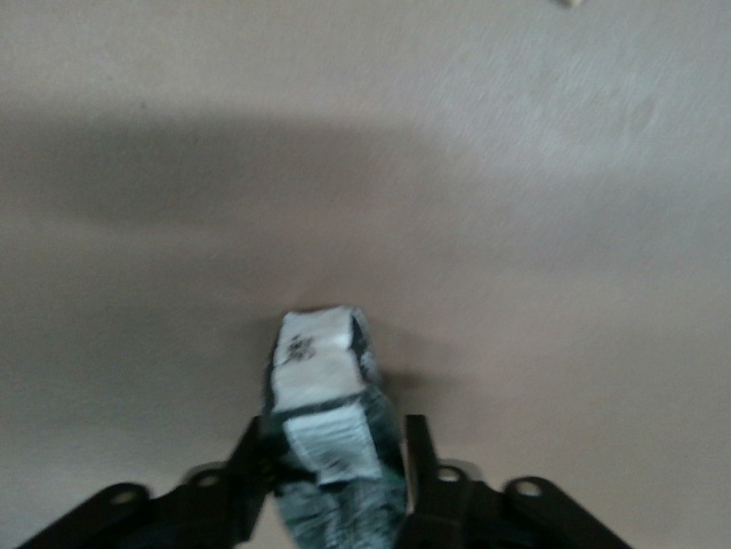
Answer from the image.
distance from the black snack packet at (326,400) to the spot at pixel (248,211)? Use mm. 68
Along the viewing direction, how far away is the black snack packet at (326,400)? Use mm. 107
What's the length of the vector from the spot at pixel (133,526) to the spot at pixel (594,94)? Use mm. 169
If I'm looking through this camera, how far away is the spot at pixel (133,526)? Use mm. 101
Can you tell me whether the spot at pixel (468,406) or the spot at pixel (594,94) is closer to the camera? spot at pixel (594,94)
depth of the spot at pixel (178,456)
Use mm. 171
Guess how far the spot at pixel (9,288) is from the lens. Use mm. 151
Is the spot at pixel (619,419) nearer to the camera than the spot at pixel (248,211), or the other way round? spot at pixel (248,211)
